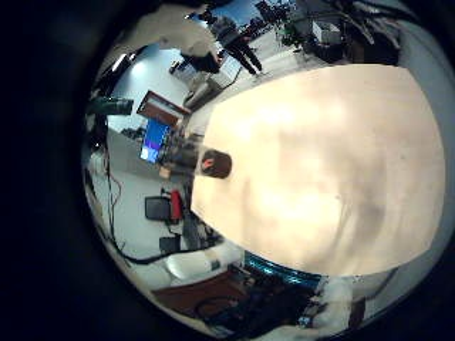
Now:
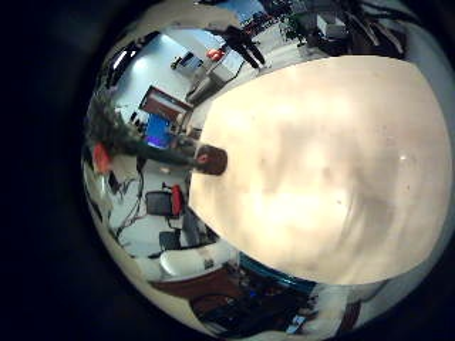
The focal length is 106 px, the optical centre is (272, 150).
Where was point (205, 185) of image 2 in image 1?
[209, 188]
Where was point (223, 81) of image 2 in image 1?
[221, 87]
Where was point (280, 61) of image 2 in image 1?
[278, 67]
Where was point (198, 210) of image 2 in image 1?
[201, 213]
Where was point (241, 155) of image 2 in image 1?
[243, 159]
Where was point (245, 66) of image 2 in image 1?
[242, 72]
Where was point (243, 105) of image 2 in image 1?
[245, 112]
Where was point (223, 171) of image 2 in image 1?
[228, 174]
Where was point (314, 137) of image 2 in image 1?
[313, 141]
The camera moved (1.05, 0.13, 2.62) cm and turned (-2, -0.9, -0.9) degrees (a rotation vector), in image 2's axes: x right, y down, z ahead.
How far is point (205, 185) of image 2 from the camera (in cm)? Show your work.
In image 1: (209, 188)
Lens distortion: too large to triangulate
Depth ≈ 46.3 cm
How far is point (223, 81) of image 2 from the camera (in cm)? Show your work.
In image 1: (221, 87)
Lens distortion: too large to triangulate
Depth ≈ 235.6 cm
